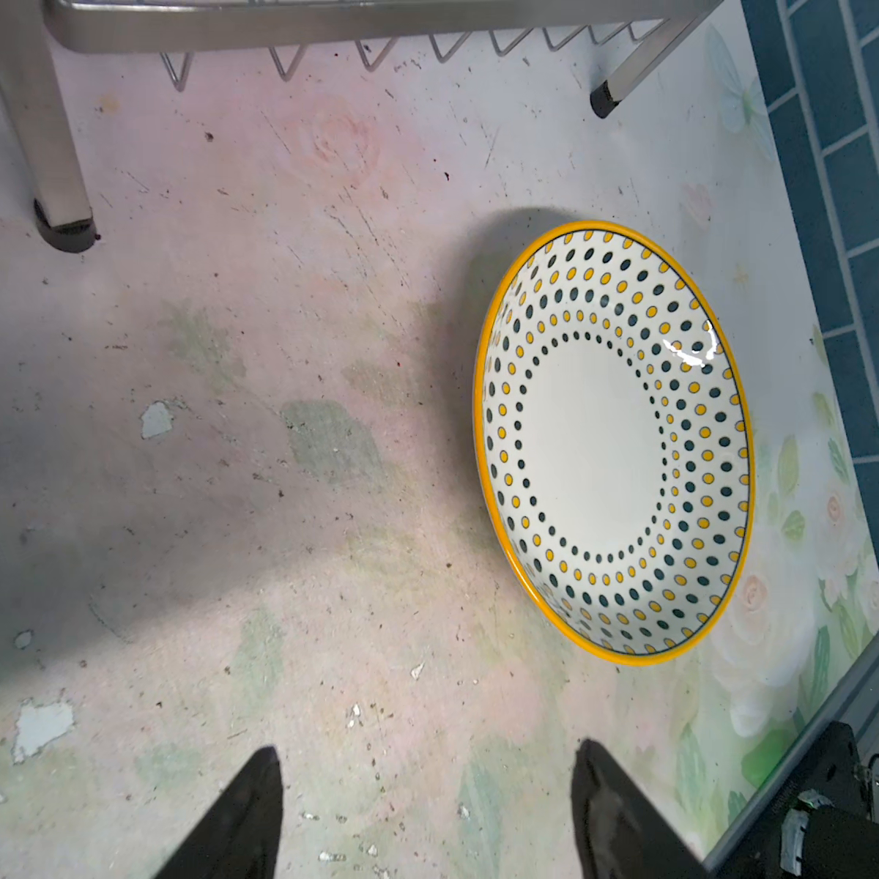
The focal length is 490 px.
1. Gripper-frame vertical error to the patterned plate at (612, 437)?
down by 0.8 in
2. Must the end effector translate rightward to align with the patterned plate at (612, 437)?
yes
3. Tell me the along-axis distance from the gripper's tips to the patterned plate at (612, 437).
7.5 in
